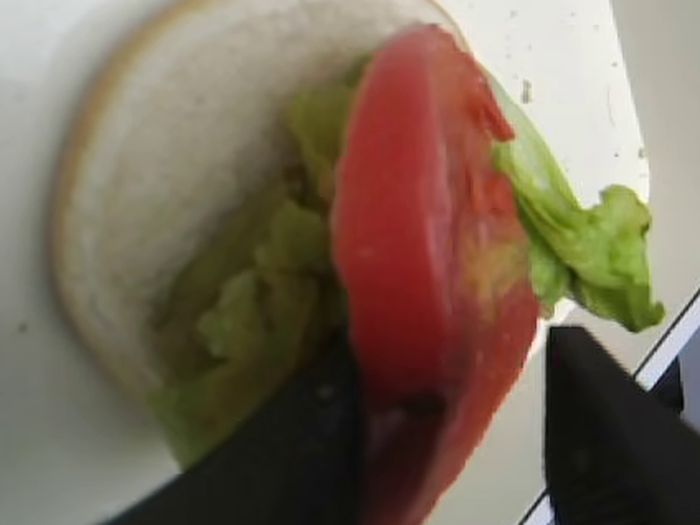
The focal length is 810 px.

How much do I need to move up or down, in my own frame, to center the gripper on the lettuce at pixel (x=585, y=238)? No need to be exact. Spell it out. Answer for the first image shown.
up by four millimetres
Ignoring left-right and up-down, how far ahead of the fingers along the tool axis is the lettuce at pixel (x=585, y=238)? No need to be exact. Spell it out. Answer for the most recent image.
forty-three millimetres
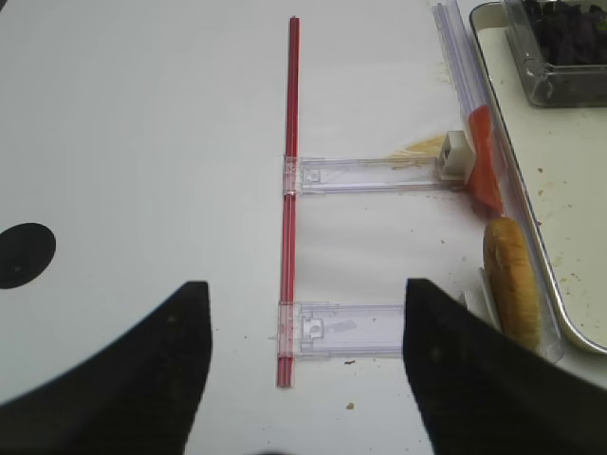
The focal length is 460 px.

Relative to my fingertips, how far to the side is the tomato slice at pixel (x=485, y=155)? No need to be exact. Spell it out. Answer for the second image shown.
right by one hundred thirty-seven millimetres
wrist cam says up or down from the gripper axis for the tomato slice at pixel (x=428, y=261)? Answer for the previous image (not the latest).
up
